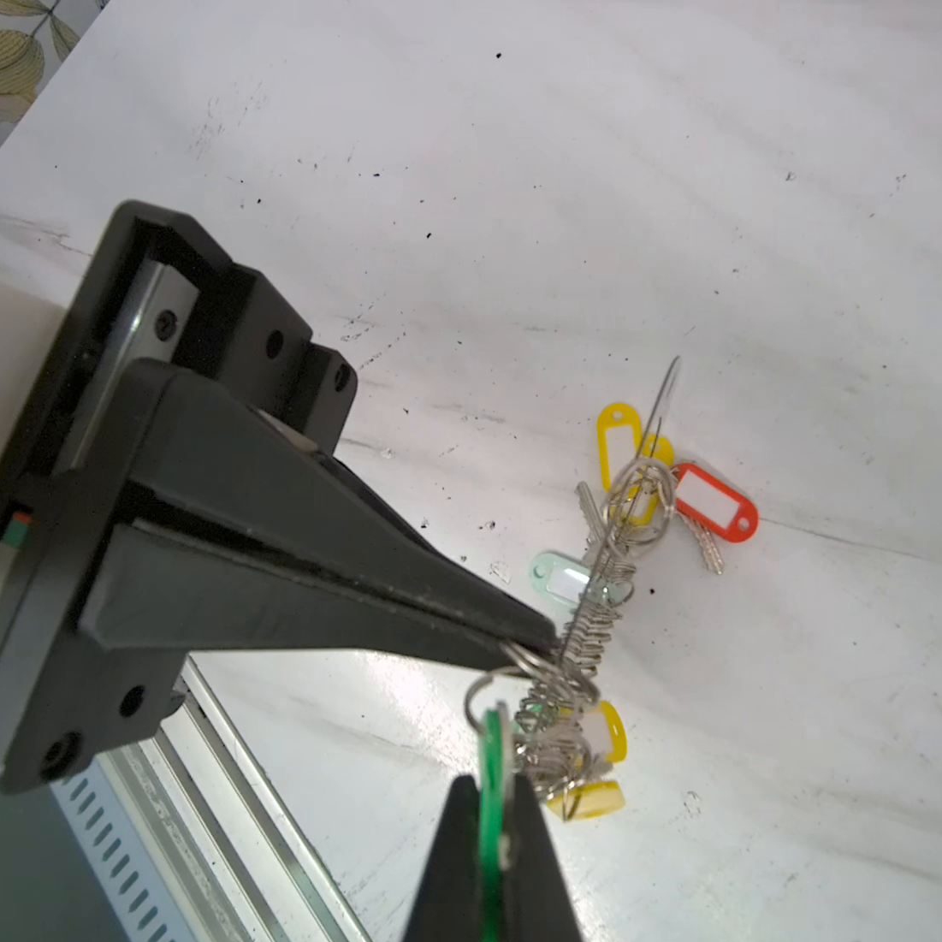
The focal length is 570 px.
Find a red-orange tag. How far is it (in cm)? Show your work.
Pixel: (713, 504)
Edge pixels: (679, 483), (755, 529)
Apparent span = sqrt((755 - 679)^2 + (529 - 483)^2) = 89 px
Physical span ≈ 4.2 cm
Depth = focal length * physical span / apparent span = 570 * 4.2 / 89 = 26.9 cm
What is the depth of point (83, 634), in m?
0.099
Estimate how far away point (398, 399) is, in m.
0.341
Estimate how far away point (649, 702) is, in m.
0.284
